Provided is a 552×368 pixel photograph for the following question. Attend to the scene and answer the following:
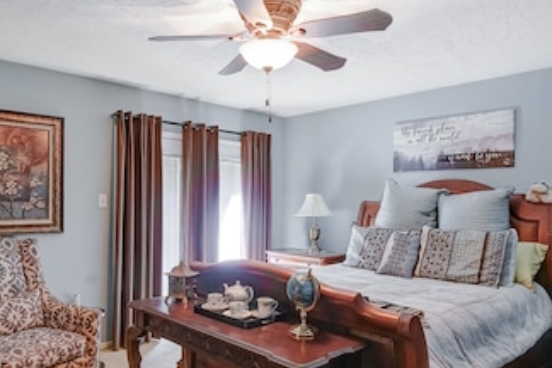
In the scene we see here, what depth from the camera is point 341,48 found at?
3256 millimetres

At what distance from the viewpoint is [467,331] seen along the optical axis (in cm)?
231

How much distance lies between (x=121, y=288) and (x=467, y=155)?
3.27 m

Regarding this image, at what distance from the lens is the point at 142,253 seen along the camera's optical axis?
4019 mm

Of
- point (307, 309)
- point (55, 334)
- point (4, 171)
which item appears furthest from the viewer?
point (4, 171)

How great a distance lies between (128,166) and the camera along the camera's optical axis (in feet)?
13.1

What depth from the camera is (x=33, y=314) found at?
297 centimetres

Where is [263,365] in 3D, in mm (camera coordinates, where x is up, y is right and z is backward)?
(-707, -56, -1730)

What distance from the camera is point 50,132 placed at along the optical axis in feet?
11.7

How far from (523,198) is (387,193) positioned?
3.45 feet

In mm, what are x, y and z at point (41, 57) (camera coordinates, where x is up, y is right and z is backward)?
(942, -1763, -3315)

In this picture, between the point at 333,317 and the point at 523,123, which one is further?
the point at 523,123

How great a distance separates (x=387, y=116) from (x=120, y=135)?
8.63ft

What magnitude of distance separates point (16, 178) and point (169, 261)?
1.69 m

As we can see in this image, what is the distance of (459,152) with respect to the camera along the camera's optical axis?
420 centimetres

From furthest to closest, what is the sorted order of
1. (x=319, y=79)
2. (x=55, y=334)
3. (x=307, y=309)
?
(x=319, y=79) → (x=55, y=334) → (x=307, y=309)

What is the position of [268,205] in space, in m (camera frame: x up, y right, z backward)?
(-0.26, -0.11, -5.34)

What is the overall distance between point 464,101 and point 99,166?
3284mm

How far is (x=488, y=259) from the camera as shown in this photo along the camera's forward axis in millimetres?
3230

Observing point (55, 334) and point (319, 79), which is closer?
point (55, 334)

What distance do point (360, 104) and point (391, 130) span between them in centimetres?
50

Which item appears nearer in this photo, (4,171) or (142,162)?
(4,171)

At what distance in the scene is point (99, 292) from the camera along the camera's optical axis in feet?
12.6
